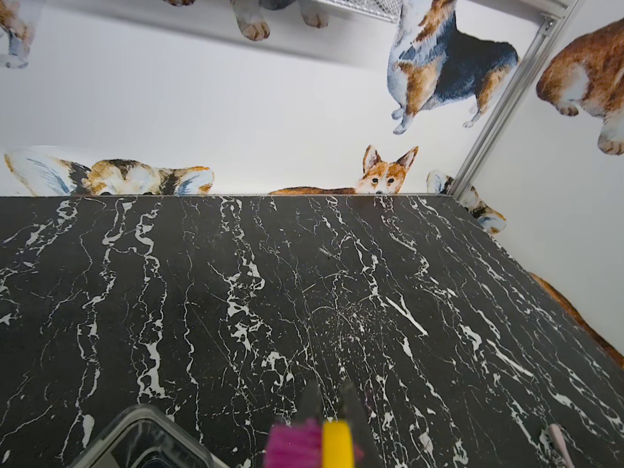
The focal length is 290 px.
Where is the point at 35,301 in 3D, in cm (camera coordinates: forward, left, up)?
(35.9, 31.5, -7.3)

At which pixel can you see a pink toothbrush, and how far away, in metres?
(565, 456), 0.062 metres

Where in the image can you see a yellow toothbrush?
[338, 456]

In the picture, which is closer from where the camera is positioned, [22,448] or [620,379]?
[22,448]

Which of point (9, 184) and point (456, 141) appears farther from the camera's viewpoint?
point (456, 141)

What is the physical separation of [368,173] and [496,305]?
1.225 feet

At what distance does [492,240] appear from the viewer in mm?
666

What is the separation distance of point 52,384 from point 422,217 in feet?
2.150

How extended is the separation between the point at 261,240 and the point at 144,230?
175 millimetres

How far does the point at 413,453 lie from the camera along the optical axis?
320 millimetres

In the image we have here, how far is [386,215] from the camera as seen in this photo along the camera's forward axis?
0.645 meters

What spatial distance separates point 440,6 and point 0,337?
0.756 m

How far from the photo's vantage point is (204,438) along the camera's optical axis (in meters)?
0.296

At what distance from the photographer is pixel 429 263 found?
0.559 m

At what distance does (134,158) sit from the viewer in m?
0.523

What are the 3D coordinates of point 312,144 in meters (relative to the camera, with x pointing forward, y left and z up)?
(0.605, -0.003, 0.173)

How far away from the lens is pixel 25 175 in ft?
1.590

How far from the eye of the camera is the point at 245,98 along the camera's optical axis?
51.5 centimetres

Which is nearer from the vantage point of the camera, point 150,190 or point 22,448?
point 22,448
